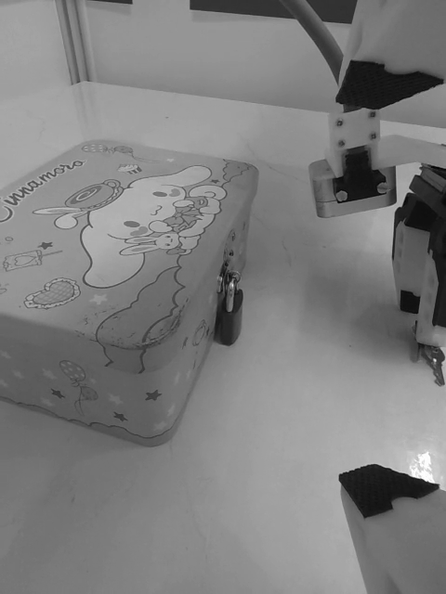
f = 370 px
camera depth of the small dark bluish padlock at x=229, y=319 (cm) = 21
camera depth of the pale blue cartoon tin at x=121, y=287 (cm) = 14
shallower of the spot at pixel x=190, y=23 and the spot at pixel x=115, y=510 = spot at pixel x=115, y=510
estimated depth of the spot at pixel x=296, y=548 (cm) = 14
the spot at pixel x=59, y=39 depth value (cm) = 69
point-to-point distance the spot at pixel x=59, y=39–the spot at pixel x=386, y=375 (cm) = 83
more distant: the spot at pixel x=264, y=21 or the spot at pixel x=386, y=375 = spot at pixel x=264, y=21
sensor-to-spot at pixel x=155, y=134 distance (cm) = 51
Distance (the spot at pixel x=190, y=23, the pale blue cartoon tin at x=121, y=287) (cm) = 72
